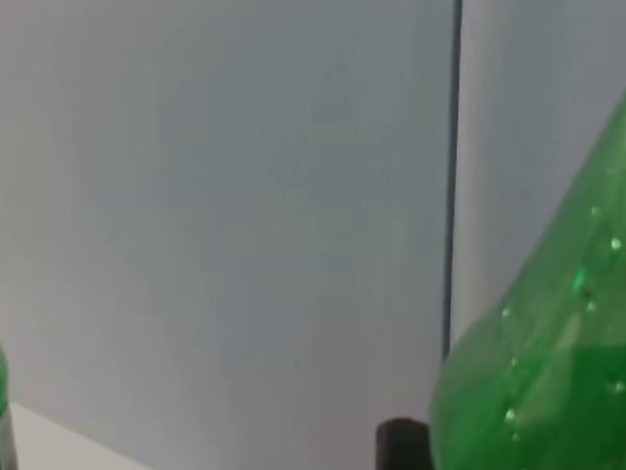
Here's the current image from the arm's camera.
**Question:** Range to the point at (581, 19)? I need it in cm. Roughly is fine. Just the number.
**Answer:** 25

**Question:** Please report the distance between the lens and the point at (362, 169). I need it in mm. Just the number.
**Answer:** 318

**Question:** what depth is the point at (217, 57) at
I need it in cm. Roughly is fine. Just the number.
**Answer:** 35

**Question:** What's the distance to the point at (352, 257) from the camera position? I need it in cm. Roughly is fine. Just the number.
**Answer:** 33

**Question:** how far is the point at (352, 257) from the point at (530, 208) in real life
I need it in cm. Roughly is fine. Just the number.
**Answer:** 8

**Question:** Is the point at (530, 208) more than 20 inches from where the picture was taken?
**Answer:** No

